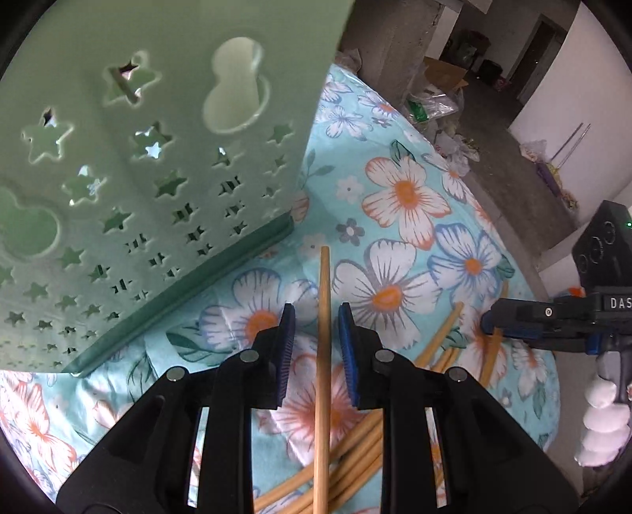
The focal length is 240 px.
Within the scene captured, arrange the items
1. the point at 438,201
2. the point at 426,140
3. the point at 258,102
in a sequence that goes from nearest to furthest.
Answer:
1. the point at 258,102
2. the point at 438,201
3. the point at 426,140

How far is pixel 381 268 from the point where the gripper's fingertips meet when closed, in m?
0.045

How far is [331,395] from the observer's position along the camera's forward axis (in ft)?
0.344

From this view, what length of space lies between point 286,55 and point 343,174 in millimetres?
117

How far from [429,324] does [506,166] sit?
1794 millimetres

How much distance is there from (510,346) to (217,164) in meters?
0.211

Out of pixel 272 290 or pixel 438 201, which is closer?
pixel 272 290

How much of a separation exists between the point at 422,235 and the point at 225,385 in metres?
0.139

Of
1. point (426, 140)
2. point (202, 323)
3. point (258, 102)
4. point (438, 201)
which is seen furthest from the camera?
point (426, 140)

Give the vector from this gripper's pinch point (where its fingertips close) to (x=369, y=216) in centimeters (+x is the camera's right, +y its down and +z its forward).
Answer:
(3.3, -5.7, 2.1)

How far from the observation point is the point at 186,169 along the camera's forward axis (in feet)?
0.179

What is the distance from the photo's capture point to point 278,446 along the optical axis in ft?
0.290

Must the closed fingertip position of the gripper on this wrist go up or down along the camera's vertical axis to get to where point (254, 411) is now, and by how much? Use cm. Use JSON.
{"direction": "down", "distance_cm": 4.1}

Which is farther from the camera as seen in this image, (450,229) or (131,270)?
(450,229)

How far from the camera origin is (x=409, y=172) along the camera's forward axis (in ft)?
0.538

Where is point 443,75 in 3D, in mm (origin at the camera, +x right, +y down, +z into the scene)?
(533, -742, 720)

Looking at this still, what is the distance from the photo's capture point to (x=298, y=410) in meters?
0.099

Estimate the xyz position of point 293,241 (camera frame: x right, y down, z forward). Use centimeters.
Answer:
(-1.4, -0.6, 14.0)

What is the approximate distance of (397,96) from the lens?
0.520m

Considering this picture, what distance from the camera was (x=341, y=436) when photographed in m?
0.096

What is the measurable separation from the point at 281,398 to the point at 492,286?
0.524 ft

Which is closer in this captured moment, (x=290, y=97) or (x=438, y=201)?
(x=290, y=97)

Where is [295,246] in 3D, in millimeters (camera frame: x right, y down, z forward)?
(-13, -3, 138)

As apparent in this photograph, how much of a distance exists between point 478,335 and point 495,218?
1.108m

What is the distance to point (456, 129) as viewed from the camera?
3.752ft

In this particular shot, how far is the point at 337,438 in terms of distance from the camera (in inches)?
3.75

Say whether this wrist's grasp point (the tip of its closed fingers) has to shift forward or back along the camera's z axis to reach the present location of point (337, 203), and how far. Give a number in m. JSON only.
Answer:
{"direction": "forward", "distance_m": 0.022}
